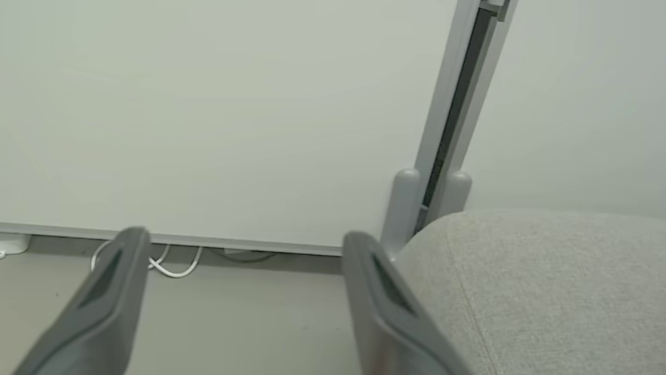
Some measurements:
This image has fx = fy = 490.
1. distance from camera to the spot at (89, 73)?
Approx. 67.1 cm.
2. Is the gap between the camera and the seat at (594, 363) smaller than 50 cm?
Yes.
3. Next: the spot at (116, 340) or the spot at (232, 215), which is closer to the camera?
The spot at (116, 340).
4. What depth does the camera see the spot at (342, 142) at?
Approx. 76.7 cm.
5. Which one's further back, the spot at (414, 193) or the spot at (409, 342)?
The spot at (414, 193).
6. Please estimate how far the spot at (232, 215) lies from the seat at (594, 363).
Approx. 59.3 cm.
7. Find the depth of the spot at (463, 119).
Approx. 77.1 cm.
